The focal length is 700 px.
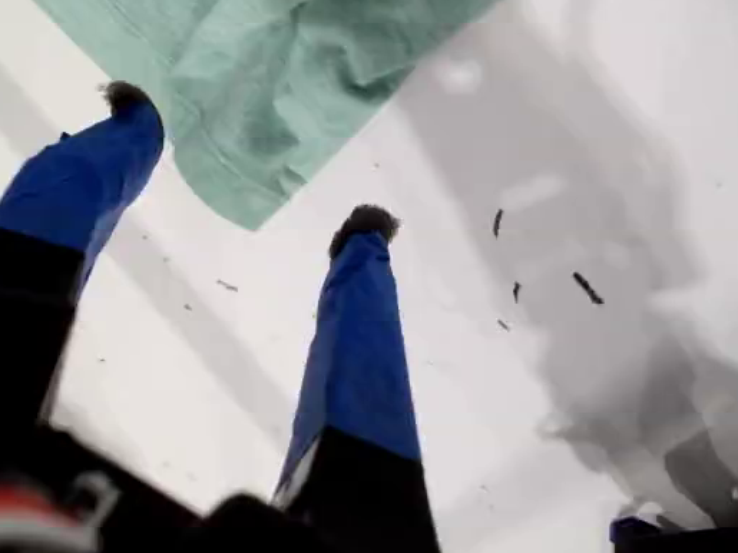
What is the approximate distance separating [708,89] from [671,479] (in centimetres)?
14.7

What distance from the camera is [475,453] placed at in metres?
0.291

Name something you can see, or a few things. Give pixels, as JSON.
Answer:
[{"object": "cloth", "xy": [264, 60]}]

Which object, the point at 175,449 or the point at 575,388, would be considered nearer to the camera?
the point at 575,388

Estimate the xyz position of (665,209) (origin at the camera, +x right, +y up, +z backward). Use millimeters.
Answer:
(84, 19, -205)

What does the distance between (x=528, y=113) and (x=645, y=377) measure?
0.101m

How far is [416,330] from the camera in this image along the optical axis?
0.864ft

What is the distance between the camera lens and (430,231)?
236 millimetres

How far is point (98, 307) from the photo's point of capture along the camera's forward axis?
0.321m

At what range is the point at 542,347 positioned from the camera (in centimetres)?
24.8

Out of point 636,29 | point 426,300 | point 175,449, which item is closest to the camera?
point 636,29

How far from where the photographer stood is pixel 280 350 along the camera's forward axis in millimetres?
295

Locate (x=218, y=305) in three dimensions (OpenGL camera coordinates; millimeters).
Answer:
(-63, -12, -293)

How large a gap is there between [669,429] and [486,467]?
0.075 meters

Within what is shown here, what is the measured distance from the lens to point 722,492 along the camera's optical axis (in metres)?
0.260

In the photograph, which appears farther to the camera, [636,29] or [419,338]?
[419,338]

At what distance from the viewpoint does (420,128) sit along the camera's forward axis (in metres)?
0.217

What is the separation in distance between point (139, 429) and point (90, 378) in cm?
3.7
